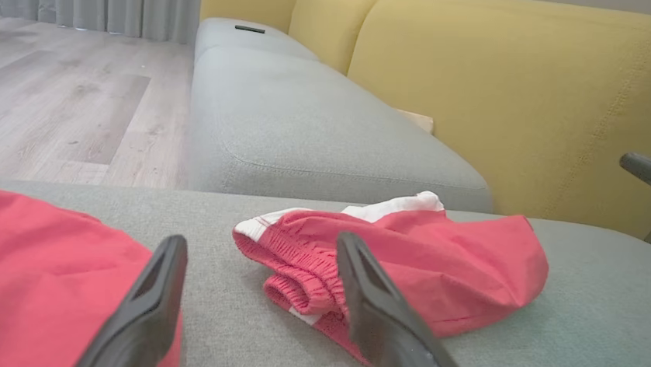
lens-to-pixel x=86, y=283 distance: 16 centimeters
lens-to-pixel x=58, y=10 distance: 296 centimeters
lens-to-pixel x=278, y=144 distance: 65 centimeters
lens-to-pixel x=503, y=43 distance: 91 centimeters
lens-to-pixel x=614, y=71 distance: 70 centimeters
lens-to-pixel x=526, y=85 distance: 83 centimeters
pixel x=589, y=309 depth estimate: 37 centimeters
